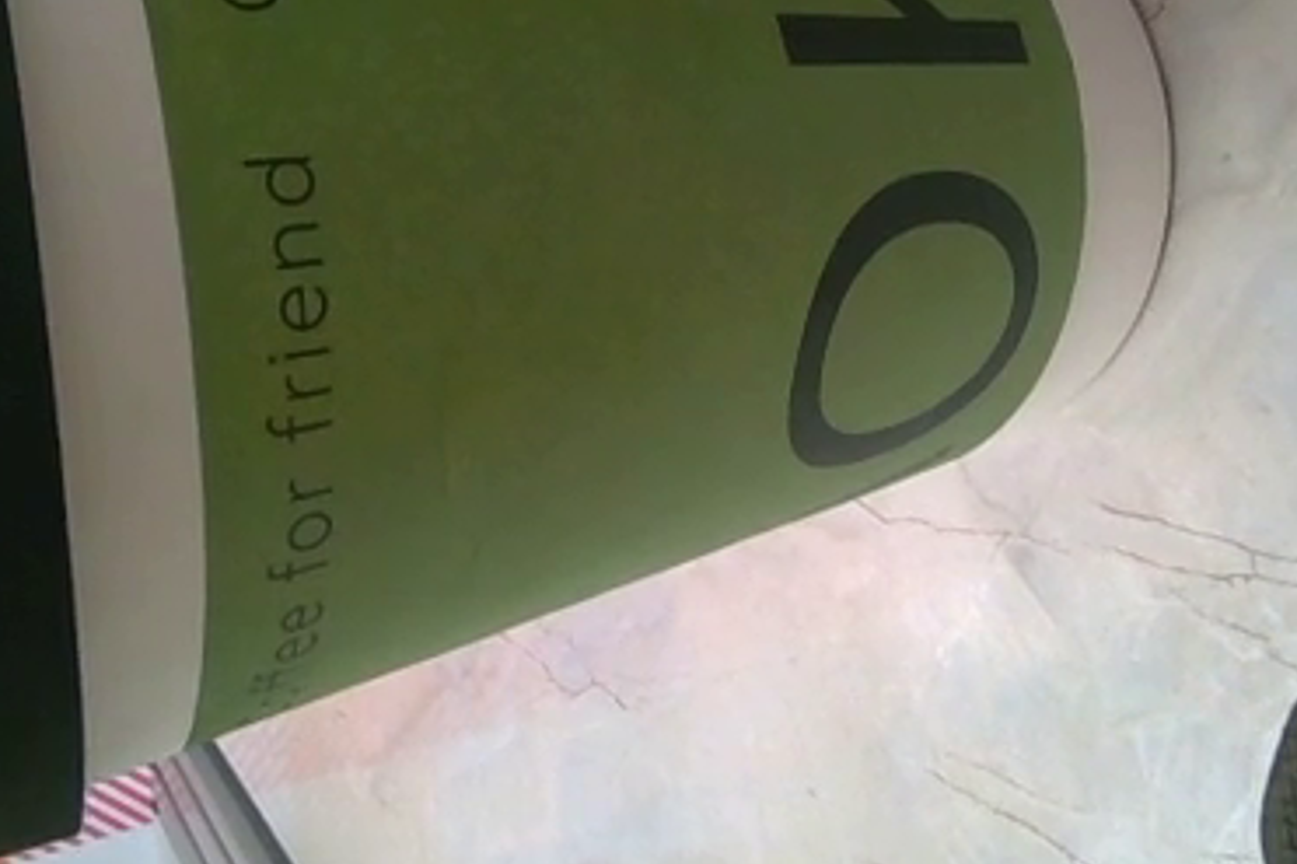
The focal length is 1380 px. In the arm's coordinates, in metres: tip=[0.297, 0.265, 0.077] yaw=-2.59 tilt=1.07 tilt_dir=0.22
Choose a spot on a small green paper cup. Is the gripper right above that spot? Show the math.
Small green paper cup: pixel (547, 166)
Going straight down, the gripper lands at: (1272, 583)
Offset right in the image ≈ -0.006 m
Offset up in the image ≈ 0.042 m
Image right, in the arm's axes = (cos(yaw), sin(yaw)) = (cos(-2.59), sin(-2.59)) = (-0.852, -0.524)
Image up, in the arm's axes = (-sin(yaw), cos(yaw)) = (0.524, -0.852)
Move = offset right · image right + offset up · image up = -0.006 · (-0.852, -0.524) + 0.042 · (0.524, -0.852) = (0.027, -0.033) m
Target = tip + move = (0.297, 0.265) + (0.027, -0.033) = (0.324, 0.232) m
Length of the move = √(0.027² + (-0.033)²) = 0.043 m
Lined up (within 0.02 m)? 0.043 ≥ 0.02, so no
